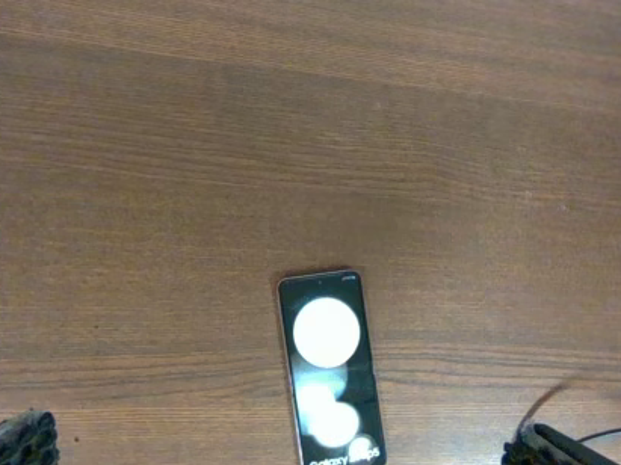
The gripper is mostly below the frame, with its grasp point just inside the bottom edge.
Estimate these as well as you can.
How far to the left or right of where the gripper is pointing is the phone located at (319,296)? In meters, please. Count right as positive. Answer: 0.022
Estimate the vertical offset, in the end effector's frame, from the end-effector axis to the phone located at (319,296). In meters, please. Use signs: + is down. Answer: 0.123
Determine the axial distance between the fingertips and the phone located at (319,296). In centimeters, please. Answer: 28.2
